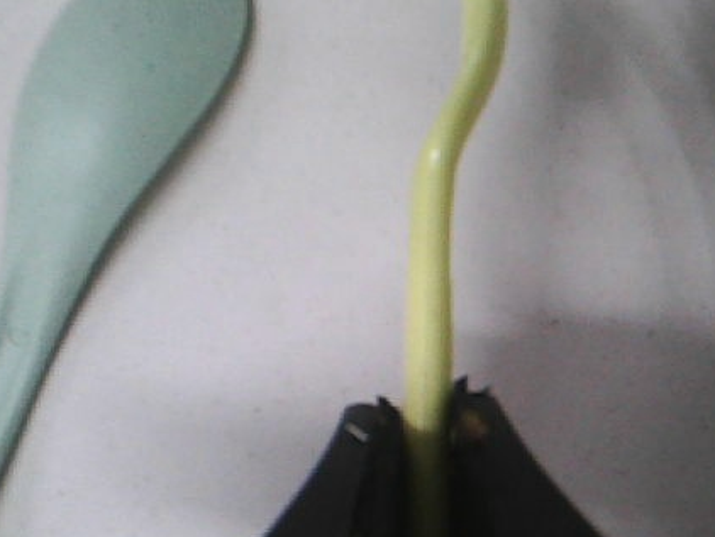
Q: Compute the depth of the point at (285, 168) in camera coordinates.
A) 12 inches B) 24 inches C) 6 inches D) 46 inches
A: C)
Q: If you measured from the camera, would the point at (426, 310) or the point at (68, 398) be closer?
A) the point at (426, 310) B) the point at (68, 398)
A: A)
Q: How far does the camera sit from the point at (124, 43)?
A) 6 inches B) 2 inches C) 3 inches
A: A)
